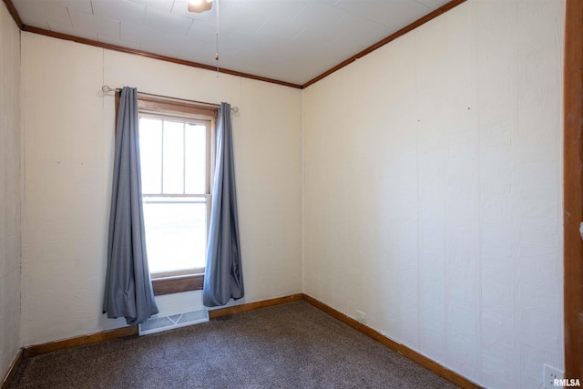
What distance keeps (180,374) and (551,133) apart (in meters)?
2.70

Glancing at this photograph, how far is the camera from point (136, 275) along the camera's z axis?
2580 mm

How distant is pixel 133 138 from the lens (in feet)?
8.63

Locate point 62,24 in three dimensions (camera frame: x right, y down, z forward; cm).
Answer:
(-174, -129, 231)

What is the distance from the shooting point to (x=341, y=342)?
2590 mm

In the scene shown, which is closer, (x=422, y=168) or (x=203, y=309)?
(x=422, y=168)

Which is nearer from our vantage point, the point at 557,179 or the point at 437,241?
the point at 557,179

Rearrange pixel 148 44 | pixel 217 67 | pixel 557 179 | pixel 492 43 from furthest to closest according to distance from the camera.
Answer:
pixel 217 67 → pixel 148 44 → pixel 492 43 → pixel 557 179

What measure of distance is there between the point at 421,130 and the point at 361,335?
5.95 feet

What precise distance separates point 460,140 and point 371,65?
1.11m

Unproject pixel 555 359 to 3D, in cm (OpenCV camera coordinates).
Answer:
(134, 84, 155)

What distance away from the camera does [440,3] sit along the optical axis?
2.04 meters

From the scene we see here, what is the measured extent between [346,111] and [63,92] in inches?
96.5

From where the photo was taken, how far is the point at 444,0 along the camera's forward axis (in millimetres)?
2014

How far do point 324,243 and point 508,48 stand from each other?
7.39 ft

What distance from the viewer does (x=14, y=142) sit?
2.17m

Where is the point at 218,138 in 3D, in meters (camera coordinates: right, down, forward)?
(-0.75, -0.56, 3.10)

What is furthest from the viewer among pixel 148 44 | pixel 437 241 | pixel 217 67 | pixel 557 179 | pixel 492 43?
pixel 217 67

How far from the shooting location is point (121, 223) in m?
2.56

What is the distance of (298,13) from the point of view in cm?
219

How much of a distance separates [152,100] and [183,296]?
1899 mm

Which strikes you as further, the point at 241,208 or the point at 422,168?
the point at 241,208

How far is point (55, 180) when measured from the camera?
246cm
